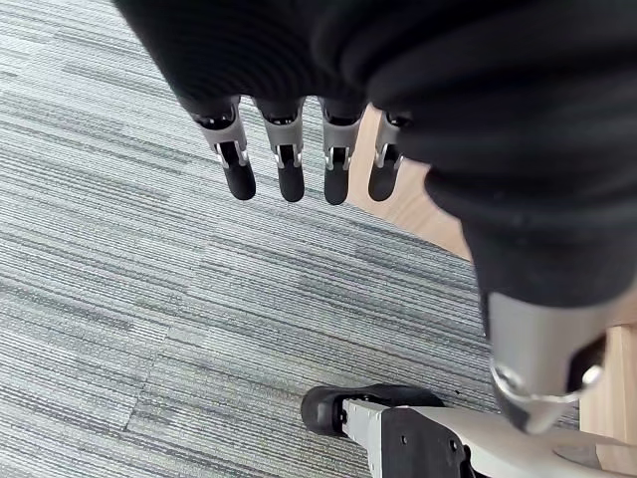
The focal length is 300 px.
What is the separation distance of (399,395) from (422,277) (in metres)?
0.182

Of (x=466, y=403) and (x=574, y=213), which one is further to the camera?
(x=466, y=403)

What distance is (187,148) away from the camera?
1.776 feet

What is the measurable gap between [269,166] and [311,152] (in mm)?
83

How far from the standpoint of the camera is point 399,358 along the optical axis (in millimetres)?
444

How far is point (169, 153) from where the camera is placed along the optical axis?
53.4 centimetres

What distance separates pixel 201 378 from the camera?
0.414 metres

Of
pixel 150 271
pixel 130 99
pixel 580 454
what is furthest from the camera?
pixel 130 99

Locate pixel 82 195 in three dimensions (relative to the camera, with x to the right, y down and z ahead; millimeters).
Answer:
(-398, -84, 492)

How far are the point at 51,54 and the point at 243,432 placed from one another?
78.9 centimetres

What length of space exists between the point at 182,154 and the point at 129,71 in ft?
0.755

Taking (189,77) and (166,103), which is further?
(166,103)

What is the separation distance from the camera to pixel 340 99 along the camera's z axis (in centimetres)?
7.8

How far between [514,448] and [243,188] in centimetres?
18.9

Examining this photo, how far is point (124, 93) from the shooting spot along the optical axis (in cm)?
57.4

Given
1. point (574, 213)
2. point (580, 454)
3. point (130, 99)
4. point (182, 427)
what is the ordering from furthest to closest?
point (130, 99)
point (182, 427)
point (580, 454)
point (574, 213)

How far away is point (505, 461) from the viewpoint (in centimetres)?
14.0

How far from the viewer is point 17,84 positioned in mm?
561

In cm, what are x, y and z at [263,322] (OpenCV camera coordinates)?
(-9.5, 11.0, 44.8)

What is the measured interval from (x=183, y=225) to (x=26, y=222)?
0.238 metres

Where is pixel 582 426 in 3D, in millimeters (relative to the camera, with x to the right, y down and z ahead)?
(359, 252, 423)

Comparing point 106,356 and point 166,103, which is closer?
point 106,356

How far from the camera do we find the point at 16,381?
39.4 centimetres
